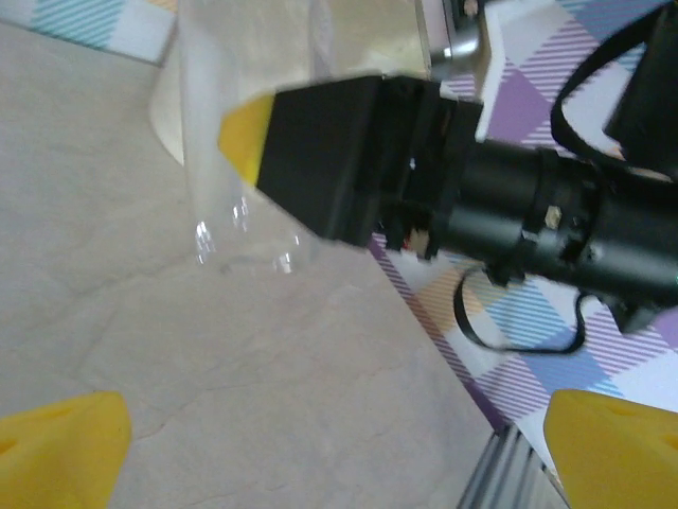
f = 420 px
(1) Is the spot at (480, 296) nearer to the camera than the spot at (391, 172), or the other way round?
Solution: spot at (391, 172)
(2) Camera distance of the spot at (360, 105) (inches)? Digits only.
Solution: 5.5
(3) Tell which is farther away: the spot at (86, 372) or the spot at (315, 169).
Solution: spot at (86, 372)
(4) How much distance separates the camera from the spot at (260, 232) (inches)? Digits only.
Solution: 7.8
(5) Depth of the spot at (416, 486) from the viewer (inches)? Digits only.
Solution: 17.5
